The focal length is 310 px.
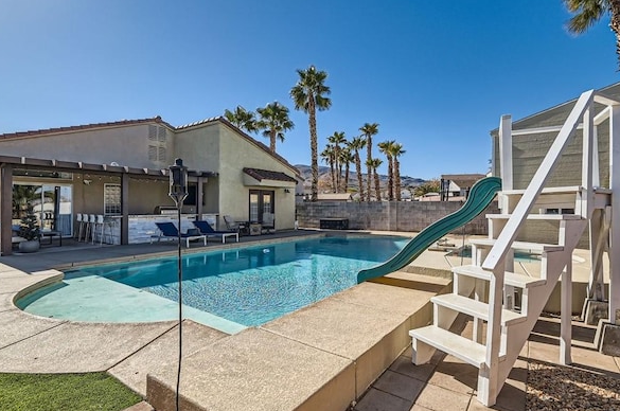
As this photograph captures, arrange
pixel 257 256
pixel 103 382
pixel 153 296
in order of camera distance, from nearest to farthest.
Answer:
pixel 103 382 → pixel 153 296 → pixel 257 256

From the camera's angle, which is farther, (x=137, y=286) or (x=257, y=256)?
(x=257, y=256)

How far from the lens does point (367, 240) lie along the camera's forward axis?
58.8ft

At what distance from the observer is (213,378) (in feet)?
7.85

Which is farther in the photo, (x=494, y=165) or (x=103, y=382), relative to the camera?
(x=494, y=165)

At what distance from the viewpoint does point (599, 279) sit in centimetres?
445

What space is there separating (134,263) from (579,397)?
38.2 feet

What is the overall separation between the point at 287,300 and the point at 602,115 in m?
6.81

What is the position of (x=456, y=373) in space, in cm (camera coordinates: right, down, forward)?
(152, 175, 319)

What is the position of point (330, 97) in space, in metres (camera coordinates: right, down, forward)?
(1.67, -9.02, 25.67)

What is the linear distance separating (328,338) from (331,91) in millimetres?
24899

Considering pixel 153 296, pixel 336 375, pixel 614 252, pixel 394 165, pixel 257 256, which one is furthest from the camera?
pixel 394 165

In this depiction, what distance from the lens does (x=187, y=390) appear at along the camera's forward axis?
223cm

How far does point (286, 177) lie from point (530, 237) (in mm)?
13982

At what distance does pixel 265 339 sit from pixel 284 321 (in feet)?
1.83

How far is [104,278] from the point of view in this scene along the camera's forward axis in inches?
344

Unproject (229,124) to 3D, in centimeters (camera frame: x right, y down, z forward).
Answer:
(-470, -474, 1781)

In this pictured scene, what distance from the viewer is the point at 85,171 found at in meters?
12.7

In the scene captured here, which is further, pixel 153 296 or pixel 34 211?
pixel 34 211

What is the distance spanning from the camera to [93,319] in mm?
5680

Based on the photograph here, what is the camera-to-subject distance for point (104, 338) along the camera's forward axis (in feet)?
13.5

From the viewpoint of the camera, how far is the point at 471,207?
17.6 feet

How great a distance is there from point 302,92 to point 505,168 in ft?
75.5
